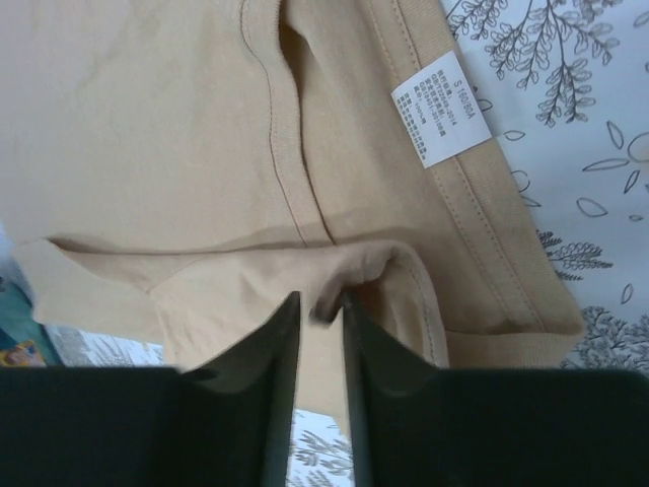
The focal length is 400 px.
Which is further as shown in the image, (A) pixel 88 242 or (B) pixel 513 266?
(A) pixel 88 242

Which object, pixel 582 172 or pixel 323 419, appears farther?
pixel 323 419

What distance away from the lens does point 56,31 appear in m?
0.281

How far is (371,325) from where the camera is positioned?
0.352 feet

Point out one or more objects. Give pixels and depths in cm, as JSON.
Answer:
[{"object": "size label", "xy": [441, 107], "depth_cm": 14.5}]

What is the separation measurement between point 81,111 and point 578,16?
32.2cm

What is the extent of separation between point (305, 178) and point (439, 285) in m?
0.081

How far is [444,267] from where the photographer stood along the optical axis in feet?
0.545

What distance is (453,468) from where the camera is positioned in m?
0.029

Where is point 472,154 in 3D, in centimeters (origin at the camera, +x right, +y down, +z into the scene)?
(5.4, -3.4, 14.4)

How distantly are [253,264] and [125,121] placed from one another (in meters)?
0.145

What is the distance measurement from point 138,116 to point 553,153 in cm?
24.3

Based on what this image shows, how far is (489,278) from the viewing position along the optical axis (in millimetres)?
158

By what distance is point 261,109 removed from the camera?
0.196m

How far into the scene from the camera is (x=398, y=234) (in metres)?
0.176

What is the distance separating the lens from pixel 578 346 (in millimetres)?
146

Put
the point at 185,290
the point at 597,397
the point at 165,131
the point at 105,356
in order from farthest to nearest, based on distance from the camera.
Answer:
the point at 105,356
the point at 185,290
the point at 165,131
the point at 597,397

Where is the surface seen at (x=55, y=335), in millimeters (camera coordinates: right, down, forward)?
(-422, 136, 616)
